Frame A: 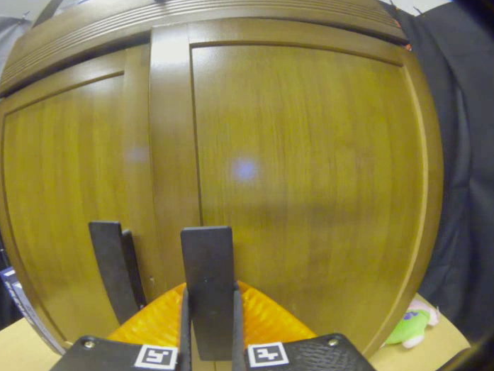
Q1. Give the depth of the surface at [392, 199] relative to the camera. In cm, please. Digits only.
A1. 16.8

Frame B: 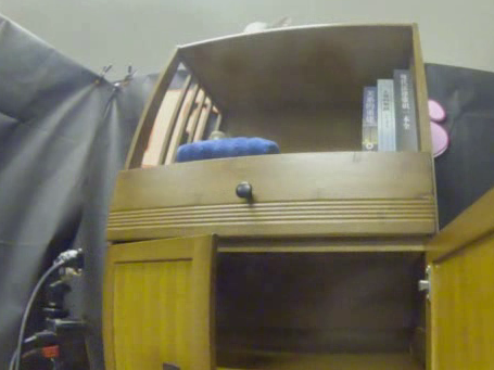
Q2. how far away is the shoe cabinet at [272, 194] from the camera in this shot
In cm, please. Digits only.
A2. 52.9

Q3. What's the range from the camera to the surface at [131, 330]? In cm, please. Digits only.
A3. 48.0

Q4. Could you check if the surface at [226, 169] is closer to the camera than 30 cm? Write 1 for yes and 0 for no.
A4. 0

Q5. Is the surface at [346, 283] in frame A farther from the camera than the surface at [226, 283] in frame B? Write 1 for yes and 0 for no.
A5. 0

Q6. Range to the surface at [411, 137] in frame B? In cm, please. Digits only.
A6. 61.1

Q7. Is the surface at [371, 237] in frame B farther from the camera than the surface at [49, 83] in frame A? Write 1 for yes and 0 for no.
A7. 1

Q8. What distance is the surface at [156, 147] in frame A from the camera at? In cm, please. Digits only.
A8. 15.0

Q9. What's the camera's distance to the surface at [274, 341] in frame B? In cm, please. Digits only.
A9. 81.3

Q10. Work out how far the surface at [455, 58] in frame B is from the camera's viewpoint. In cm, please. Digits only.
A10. 245.0

